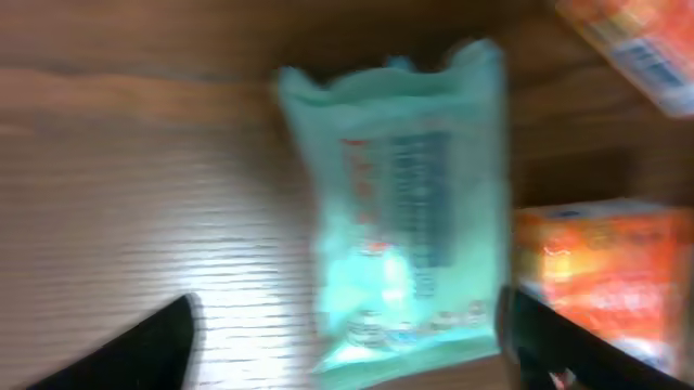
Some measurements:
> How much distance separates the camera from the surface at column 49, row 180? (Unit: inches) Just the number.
5.2
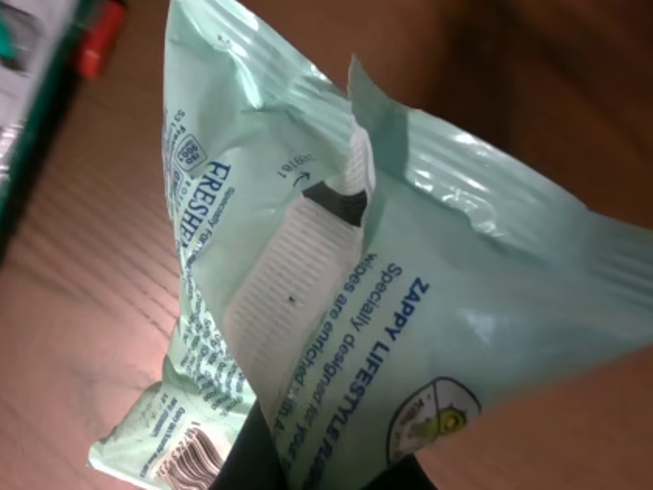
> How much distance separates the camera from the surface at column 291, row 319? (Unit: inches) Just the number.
3.0
